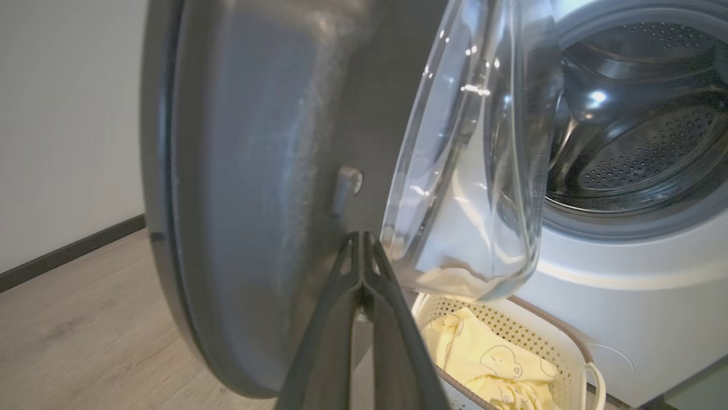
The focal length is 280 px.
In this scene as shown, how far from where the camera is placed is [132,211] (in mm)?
761

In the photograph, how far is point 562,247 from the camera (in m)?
0.471

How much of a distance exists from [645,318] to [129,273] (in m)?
1.083

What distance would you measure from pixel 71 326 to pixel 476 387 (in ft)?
2.671

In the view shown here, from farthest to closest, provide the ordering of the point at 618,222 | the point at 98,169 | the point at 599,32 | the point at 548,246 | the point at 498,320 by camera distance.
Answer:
1. the point at 98,169
2. the point at 498,320
3. the point at 548,246
4. the point at 618,222
5. the point at 599,32

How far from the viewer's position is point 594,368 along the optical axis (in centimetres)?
41.8

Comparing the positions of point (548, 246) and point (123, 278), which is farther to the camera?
point (123, 278)

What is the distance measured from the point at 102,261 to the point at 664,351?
1223mm

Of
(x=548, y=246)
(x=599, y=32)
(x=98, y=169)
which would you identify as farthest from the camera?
(x=98, y=169)

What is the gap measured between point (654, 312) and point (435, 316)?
355 mm

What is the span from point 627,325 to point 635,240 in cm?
15.8

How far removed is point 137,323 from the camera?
0.590 m

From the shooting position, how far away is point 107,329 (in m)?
0.568

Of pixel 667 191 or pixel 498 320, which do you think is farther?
pixel 498 320

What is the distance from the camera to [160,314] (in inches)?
24.20

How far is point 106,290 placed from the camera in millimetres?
643

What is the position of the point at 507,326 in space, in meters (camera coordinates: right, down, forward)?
(0.292, 0.254, 0.553)

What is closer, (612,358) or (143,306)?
(612,358)

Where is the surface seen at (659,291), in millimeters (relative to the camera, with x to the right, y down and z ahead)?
(448, 137, 394)

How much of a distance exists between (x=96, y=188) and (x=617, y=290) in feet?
3.665

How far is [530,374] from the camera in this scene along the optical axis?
0.470 m

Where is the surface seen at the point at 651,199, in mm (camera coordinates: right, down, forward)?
(425, -1, 388)

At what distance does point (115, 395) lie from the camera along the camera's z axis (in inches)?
18.56
